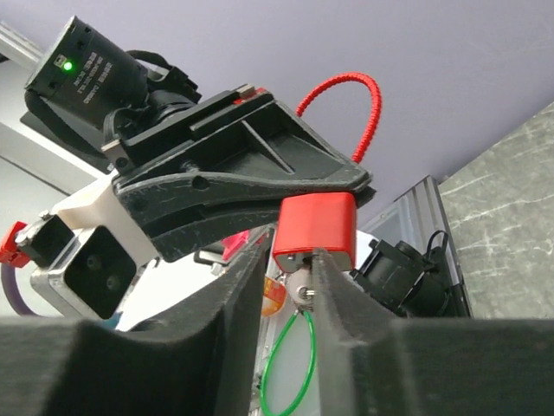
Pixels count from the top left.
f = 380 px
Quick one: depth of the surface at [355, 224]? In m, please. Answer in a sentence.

The camera is separated from the surface at [355, 224] by 0.155 m.

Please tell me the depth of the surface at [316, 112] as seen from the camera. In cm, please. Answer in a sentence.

In this image, the depth of the surface at [316, 112] is roughly 70.6 cm.

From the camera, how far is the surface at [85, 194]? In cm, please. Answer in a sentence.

The surface at [85, 194] appears at a camera distance of 21.7 cm.

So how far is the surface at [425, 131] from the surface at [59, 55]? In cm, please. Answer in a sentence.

Measured point to point, the surface at [425, 131] and the surface at [59, 55] are 61.4 cm apart.

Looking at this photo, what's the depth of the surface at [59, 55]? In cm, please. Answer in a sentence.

The z-distance from the camera to the surface at [59, 55] is 22.5 cm.

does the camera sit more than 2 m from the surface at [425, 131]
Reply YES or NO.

NO

